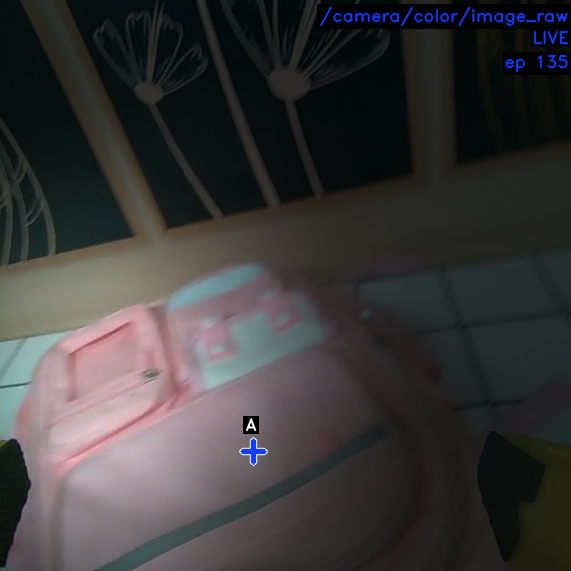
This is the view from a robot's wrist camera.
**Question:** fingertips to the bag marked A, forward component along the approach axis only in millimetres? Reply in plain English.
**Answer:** Moving straight along its axis, the tool tip reaches the level of the bag marked A after 154mm.

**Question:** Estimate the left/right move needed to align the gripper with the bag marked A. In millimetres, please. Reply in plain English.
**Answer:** The lateral offset of the bag marked A from the gripper fingertips is 6mm to the right.

